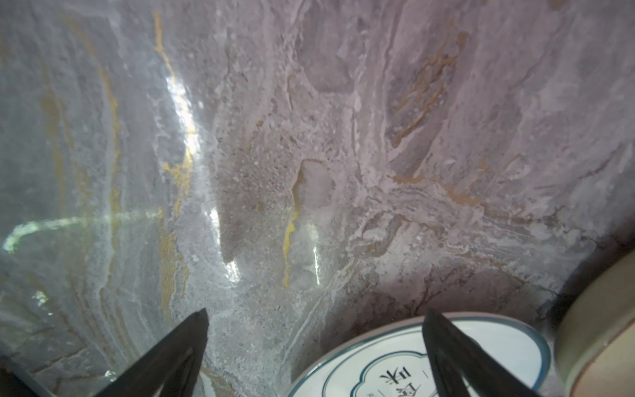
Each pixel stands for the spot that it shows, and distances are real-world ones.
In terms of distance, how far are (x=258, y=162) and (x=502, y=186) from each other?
0.364 ft

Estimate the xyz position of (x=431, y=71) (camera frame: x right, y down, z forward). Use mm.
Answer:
(42, -41, 80)

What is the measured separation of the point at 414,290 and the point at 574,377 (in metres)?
0.10

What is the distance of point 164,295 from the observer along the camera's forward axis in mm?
113

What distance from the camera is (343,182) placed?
0.10 m

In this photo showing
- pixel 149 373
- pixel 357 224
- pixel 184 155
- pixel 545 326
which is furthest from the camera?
pixel 545 326

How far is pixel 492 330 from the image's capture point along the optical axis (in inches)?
4.76

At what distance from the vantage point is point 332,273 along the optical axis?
11.7 cm

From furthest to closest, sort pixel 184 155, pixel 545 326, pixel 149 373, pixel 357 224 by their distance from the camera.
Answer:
pixel 545 326 → pixel 357 224 → pixel 184 155 → pixel 149 373

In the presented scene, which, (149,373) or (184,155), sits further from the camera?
(184,155)

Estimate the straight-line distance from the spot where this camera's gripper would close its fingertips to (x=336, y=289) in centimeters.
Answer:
3.1

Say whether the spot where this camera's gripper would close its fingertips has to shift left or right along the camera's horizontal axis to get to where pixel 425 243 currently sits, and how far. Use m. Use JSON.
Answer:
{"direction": "right", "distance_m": 0.058}

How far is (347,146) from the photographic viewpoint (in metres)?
0.09

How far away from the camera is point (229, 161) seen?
0.09m

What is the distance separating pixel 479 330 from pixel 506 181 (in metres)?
0.08

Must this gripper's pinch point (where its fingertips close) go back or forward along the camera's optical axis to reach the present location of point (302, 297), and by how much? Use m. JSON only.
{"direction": "forward", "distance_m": 0.029}

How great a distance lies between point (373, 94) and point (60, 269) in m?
0.15

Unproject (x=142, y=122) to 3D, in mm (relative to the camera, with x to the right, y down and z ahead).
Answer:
(-61, -24, 78)

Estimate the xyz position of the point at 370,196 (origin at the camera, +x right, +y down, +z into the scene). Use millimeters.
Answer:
(25, 1, 100)

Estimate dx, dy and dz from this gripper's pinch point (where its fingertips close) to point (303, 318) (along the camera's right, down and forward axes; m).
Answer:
(-0.006, 0.016, 0.036)

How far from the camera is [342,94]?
0.263 ft

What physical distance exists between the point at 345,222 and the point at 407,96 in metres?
0.06

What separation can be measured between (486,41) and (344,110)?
0.05 meters

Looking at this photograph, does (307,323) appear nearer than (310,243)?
No

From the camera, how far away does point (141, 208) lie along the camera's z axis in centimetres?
9.2

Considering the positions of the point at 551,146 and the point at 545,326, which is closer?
the point at 551,146

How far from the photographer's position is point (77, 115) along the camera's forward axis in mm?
76
